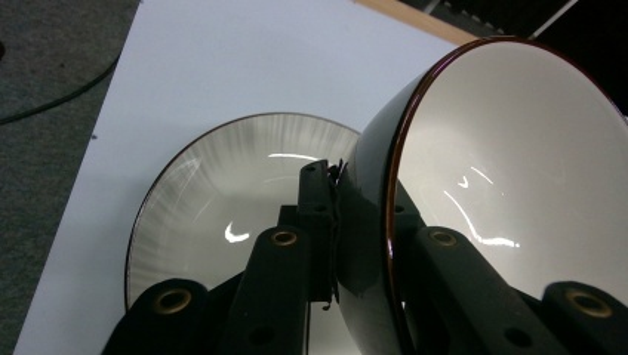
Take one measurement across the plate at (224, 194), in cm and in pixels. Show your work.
Actual size ≈ 13.2 cm
Edge pixels: (127, 299), (303, 114)
Apparent size = √((303 − 127)² + (299 − 114)²) = 255 px
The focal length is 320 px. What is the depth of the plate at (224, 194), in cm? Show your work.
Distance = focal length × actual size ÷ apparent size = 320 × 13.2 ÷ 255 = 16.6 cm
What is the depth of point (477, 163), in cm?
16.3
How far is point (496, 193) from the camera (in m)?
0.166
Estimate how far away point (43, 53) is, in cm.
84.8
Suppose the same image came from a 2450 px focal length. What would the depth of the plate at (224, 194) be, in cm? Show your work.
Distance = focal length × actual size ÷ apparent size = 2450 × 13.2 ÷ 255 = 126.8 cm
